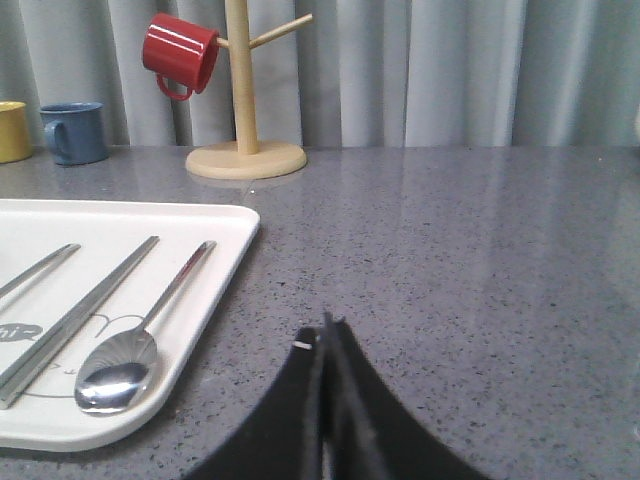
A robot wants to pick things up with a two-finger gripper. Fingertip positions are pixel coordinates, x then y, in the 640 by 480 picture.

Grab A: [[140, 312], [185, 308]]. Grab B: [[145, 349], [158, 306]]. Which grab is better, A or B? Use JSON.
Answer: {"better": "A", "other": "too_narrow"}

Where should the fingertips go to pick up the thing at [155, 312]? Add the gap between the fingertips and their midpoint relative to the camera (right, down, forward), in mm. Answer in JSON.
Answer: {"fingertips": [[139, 309], [187, 307]], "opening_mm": 29, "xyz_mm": [-95, 50, 307]}

